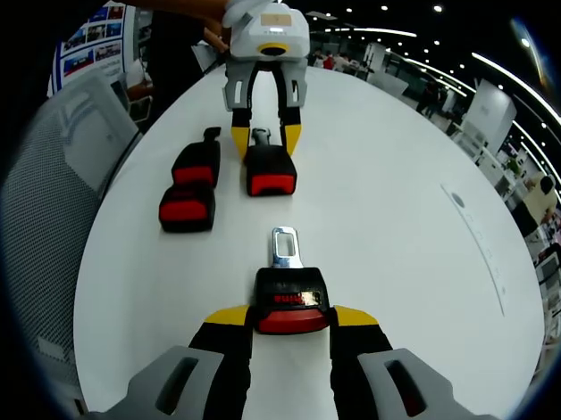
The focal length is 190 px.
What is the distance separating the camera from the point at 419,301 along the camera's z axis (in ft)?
0.452

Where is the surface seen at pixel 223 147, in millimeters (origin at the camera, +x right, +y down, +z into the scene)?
(-84, -93, 262)

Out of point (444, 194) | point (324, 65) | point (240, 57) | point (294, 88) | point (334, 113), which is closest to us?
point (240, 57)

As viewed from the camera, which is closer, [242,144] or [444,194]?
[242,144]

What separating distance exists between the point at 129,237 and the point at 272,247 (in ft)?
0.503

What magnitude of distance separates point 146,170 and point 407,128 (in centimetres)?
69.3

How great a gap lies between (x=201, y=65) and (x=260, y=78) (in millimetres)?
449

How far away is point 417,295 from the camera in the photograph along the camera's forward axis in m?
0.142

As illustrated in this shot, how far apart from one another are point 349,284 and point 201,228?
142 mm

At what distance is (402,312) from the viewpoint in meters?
0.132

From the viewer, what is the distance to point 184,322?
11.4cm

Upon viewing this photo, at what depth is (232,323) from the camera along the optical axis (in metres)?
0.079

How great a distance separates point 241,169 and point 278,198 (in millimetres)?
65

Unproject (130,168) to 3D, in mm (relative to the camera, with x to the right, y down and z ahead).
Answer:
(-231, -67, 221)

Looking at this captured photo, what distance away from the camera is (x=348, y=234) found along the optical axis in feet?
0.606

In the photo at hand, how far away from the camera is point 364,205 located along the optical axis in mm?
214

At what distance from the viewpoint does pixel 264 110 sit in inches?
14.66

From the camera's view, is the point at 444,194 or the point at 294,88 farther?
the point at 444,194

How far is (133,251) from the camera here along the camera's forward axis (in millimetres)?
144

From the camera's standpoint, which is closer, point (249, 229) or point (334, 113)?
point (249, 229)

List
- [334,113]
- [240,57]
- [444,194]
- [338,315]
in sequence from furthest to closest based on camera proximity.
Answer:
[334,113] → [444,194] → [240,57] → [338,315]

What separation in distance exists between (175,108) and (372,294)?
537mm

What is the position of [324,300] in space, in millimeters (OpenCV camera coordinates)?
(29, 60, 113)
